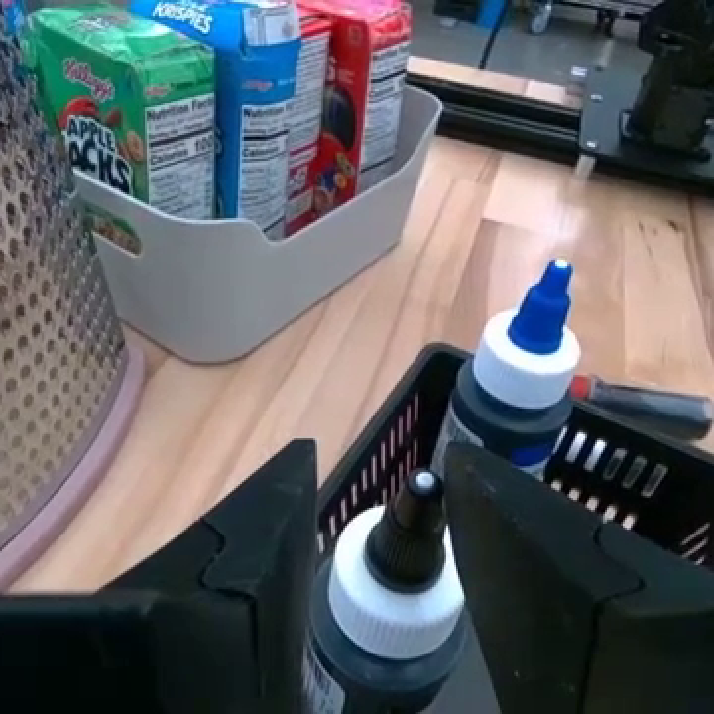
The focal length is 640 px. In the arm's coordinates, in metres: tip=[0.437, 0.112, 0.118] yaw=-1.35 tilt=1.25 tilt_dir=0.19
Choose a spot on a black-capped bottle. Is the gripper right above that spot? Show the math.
Black-capped bottle: at (391, 597)
Spot straight below the gripper: (373, 530)
Offset right in the picture: about 0.005 m
Offset up in the picture: about -0.007 m
Picture right, in the arm's axes = (cos(yaw), sin(yaw)) = (cos(-1.35), sin(-1.35)) = (0.219, -0.976)
Picture up, in the arm's axes = (-sin(yaw), cos(yaw)) = (0.976, 0.219)
Move = offset right * picture right + offset up * picture up = 0.005 * (0.219, -0.976) + (-0.007) * (0.976, 0.219) = (-0.006, -0.006) m
Target = tip + move = (0.437, 0.112) + (-0.006, -0.006) = (0.431, 0.106) m
Distance to move = sqrt((-0.006)^2 + (-0.006)^2) = 0.008 m
Lined up (within 0.02 m)? 0.008 < 0.02, so yes
